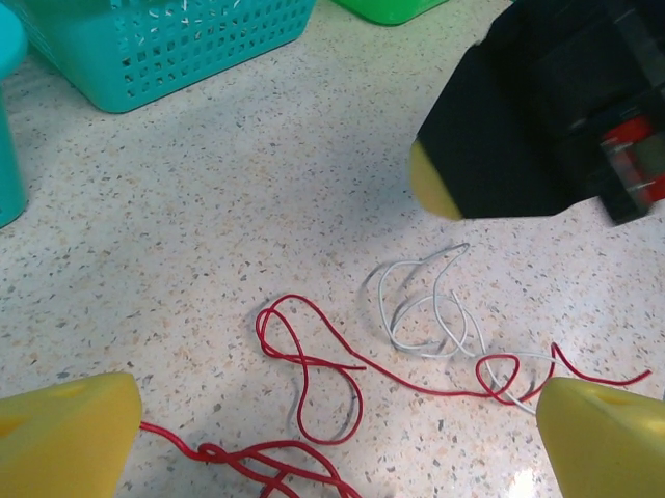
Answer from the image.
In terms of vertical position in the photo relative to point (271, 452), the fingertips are further up.
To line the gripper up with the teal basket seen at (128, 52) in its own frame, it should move 5 in to the left and 3 in up.
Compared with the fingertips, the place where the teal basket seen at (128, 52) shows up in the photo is higher.
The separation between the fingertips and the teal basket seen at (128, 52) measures 10 in.
